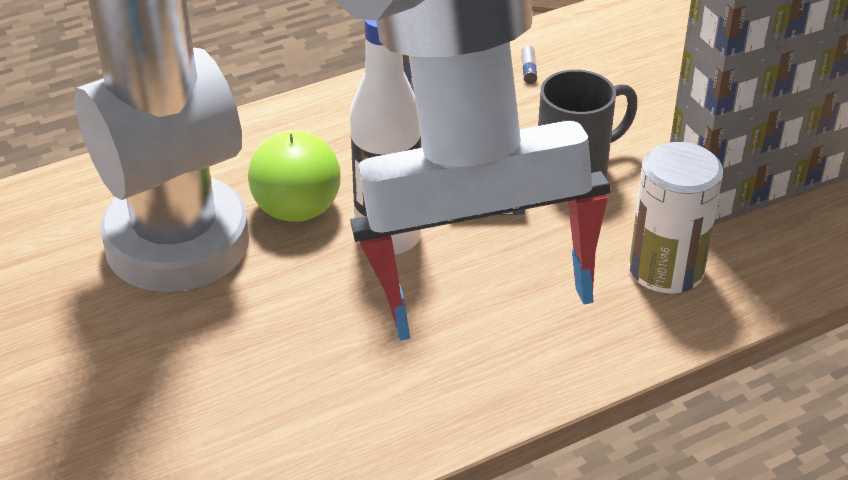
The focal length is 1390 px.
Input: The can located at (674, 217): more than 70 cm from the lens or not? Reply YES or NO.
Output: YES
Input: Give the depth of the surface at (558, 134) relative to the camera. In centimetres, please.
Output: 70.9 cm
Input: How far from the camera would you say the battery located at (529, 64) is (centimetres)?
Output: 144.1 cm
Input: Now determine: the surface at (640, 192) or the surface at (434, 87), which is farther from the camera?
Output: the surface at (640, 192)
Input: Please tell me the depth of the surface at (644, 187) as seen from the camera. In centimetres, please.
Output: 115.2 cm
